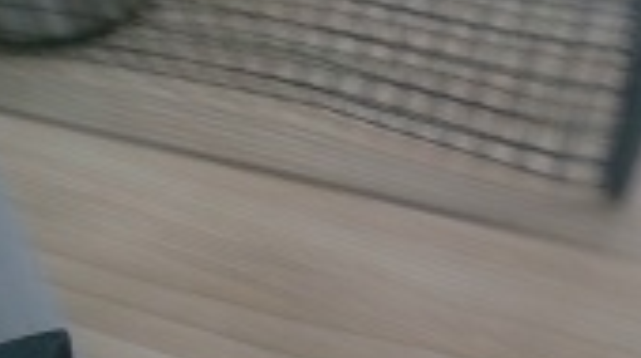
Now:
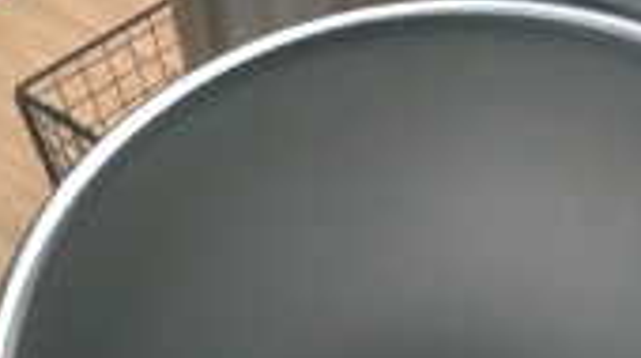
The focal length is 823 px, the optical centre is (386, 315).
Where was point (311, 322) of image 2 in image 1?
out of view
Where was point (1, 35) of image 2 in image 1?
out of view
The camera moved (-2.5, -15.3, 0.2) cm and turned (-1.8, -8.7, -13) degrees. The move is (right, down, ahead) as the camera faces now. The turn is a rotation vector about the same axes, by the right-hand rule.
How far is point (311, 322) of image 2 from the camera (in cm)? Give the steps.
Match in image 1: out of view, so can't triangulate
Estimated depth ≈ 9.9 cm
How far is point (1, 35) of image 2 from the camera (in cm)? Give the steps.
Match in image 1: out of view, so can't triangulate
Estimated depth ≈ 50.7 cm
